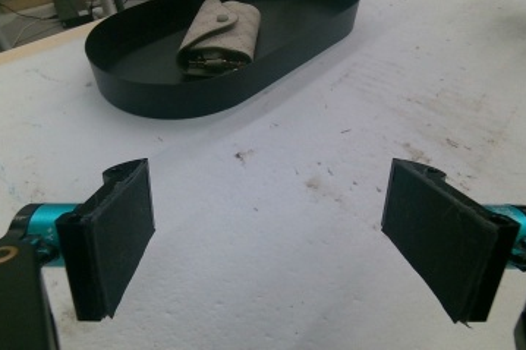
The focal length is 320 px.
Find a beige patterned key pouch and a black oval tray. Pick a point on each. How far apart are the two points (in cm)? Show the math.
Beige patterned key pouch: pixel (217, 47), depth ≈ 25.6 cm
Black oval tray: pixel (134, 41), depth ≈ 30.4 cm
Offset across the image ≈ 8.7 cm
Depth offset = 30.4 − 25.6 = 4.8 cm
Distance = √(offset across the image² + depth offset²) = √(8.7² + 4.8²) = 9.9 cm
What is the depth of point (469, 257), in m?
0.070
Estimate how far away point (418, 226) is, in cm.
8.9
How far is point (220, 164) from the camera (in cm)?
20.2
